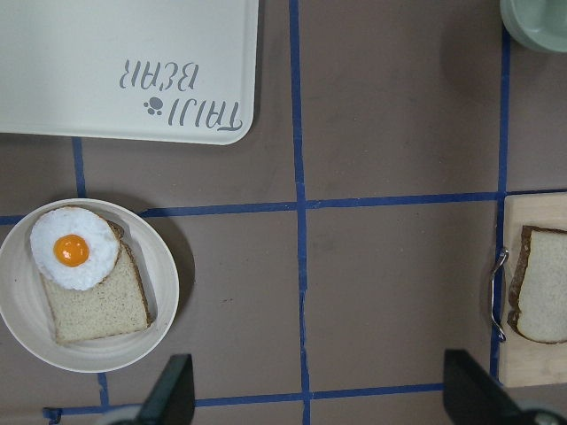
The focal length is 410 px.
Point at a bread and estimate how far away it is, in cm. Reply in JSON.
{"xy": [538, 288], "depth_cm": 47.5}
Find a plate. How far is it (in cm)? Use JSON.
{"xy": [24, 307], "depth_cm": 46.5}
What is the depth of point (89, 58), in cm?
43.9
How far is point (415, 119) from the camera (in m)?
0.467
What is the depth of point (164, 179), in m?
0.464
